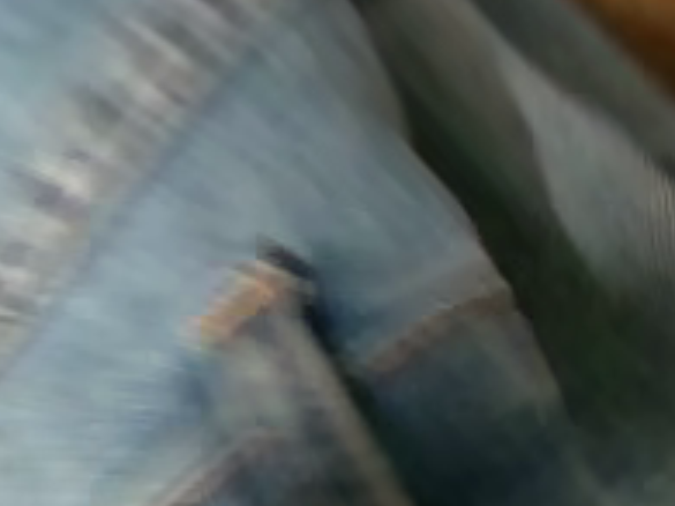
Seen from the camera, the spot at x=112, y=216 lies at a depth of 16 centimetres.
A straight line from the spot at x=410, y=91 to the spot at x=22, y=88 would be 5 centimetres long.
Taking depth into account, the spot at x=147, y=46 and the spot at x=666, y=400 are 8 centimetres apart.
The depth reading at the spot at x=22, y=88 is 16 centimetres.
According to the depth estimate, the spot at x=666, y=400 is 16 centimetres from the camera.
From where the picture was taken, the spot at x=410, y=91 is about 16 centimetres away.
